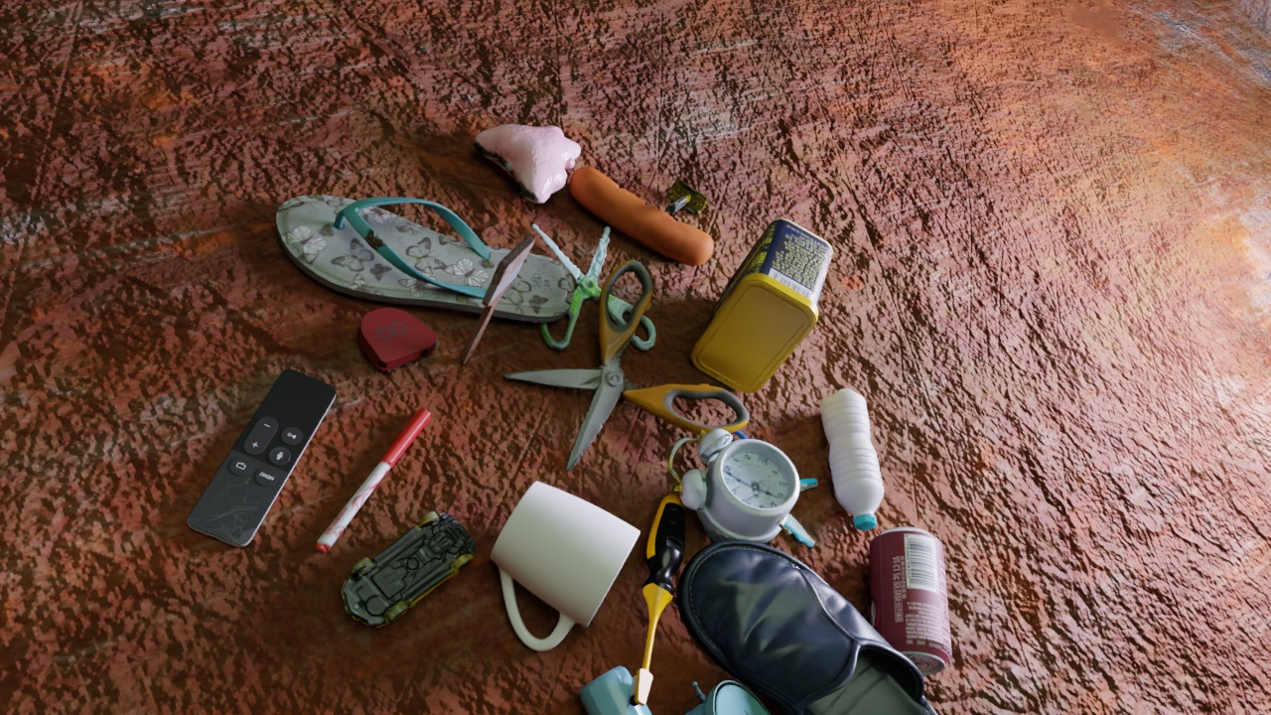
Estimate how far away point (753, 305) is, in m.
0.827
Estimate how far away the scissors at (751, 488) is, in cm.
82.1
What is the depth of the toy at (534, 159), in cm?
92.3
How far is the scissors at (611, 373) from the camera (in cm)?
82.5
